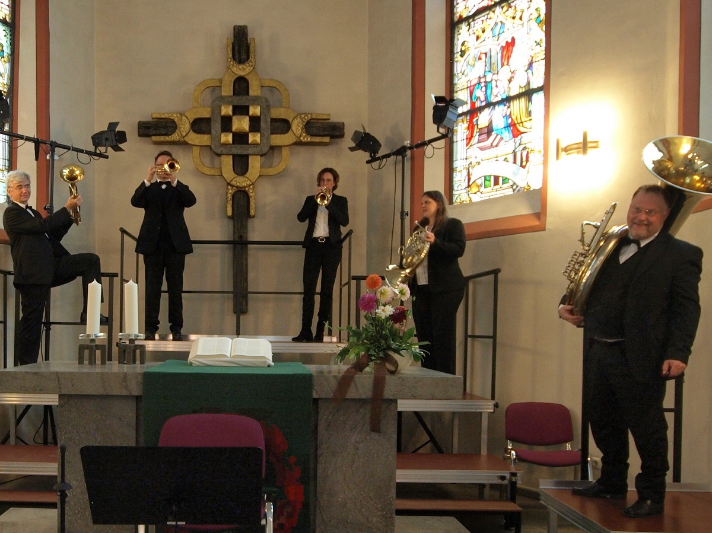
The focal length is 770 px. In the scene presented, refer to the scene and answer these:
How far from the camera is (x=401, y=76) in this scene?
7.53 m

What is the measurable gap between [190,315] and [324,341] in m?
1.95

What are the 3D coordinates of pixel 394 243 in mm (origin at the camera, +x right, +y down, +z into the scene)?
(372, -225, 7527)

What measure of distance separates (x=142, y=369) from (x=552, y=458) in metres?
2.74

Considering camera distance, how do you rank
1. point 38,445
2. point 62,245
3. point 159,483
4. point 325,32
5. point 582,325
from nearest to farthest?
point 159,483 → point 582,325 → point 38,445 → point 62,245 → point 325,32

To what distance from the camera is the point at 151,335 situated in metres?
6.46

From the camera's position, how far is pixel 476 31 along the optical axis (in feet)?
23.0

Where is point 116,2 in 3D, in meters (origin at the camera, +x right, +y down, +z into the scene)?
(-2.47, -2.72, 7.99)

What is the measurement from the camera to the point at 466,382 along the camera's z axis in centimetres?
653

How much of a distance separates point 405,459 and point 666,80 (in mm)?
2824

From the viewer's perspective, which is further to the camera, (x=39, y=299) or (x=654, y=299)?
(x=39, y=299)

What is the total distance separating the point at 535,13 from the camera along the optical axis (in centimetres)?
630

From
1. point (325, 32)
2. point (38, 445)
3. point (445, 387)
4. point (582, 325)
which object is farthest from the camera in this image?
point (325, 32)

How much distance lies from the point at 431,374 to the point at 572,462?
1952 mm

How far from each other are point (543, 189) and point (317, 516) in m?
3.37

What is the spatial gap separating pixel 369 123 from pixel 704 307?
4552mm

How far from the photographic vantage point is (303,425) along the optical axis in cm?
316

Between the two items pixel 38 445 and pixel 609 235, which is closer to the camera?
pixel 609 235

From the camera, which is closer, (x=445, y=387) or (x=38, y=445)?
(x=445, y=387)

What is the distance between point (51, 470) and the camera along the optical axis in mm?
4629

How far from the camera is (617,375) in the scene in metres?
3.31

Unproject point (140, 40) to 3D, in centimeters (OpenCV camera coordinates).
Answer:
(-222, -234, 801)

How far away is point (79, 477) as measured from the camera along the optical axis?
3123 mm
